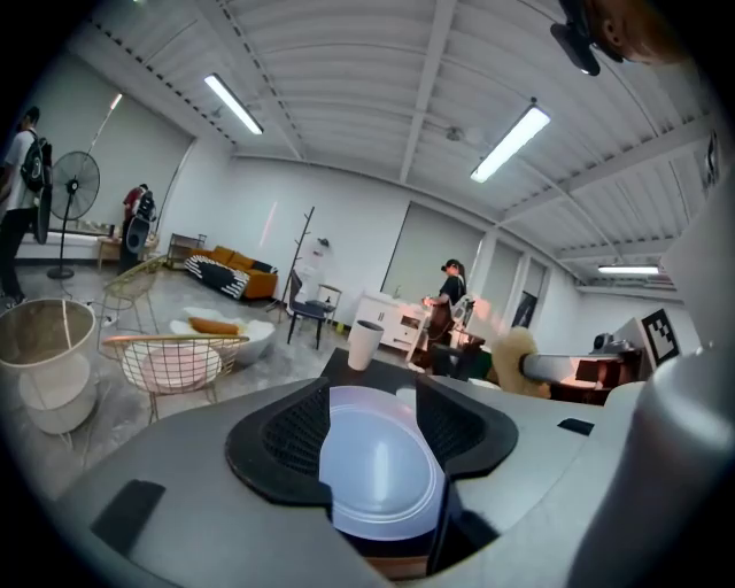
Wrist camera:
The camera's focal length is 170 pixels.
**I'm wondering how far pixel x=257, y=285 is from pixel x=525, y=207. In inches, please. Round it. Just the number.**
166

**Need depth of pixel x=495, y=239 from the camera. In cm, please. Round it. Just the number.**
284

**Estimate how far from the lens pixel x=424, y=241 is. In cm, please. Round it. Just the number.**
292

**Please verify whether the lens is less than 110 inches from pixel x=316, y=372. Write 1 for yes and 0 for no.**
1

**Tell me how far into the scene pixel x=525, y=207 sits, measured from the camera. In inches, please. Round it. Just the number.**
76

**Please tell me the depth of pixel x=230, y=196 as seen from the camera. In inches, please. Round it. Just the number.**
105

